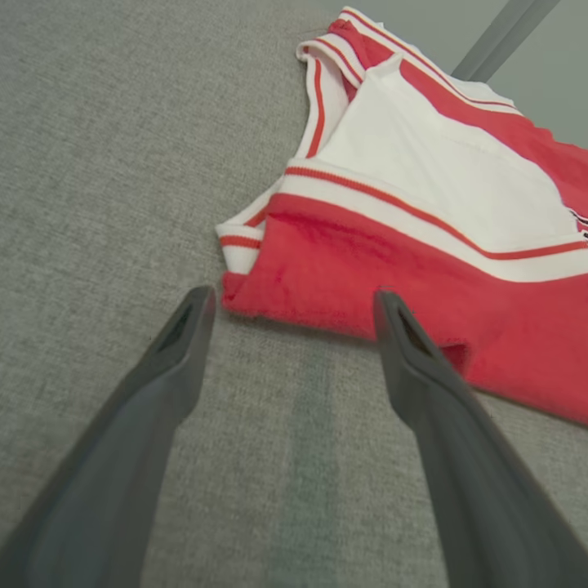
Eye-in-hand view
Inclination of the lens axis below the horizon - 54°
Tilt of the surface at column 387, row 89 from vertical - 80°
